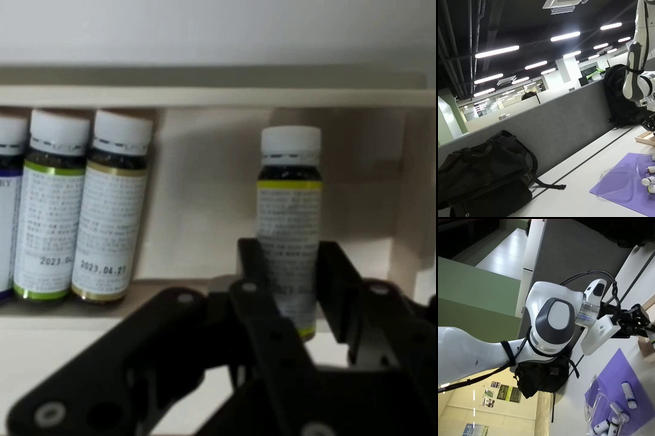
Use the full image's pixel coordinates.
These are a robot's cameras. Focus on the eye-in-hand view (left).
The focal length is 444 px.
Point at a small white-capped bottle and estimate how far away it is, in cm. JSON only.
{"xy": [289, 209], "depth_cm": 15.3}
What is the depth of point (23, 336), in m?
0.210
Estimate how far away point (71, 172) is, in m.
0.168
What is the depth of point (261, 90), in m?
0.157
